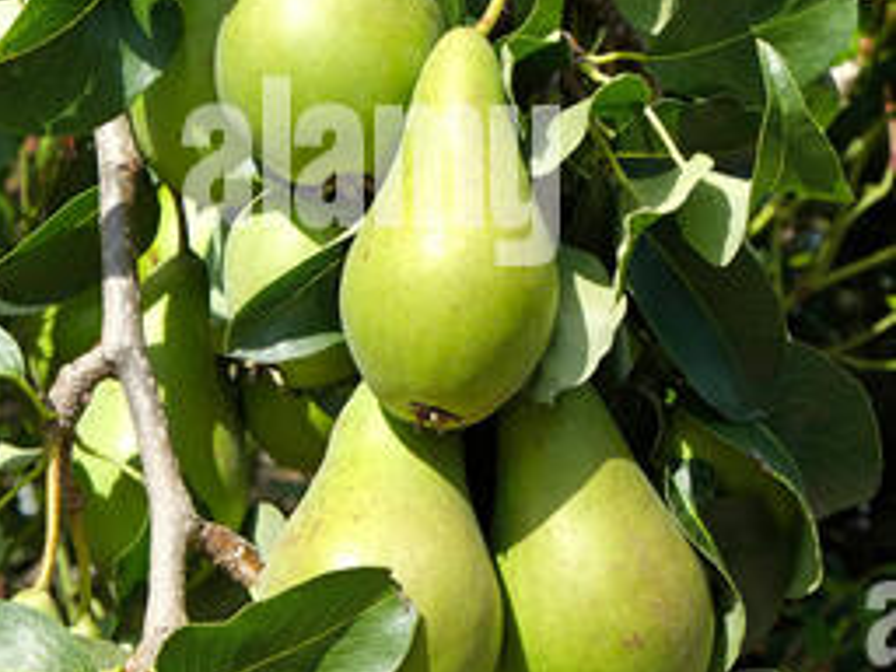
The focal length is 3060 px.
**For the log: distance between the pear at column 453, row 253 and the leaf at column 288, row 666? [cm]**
Around 11.8cm

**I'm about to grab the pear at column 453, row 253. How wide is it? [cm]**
Around 5.5cm

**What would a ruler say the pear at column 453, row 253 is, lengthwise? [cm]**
Around 10.7cm

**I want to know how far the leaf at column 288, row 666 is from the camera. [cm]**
Around 79.9cm

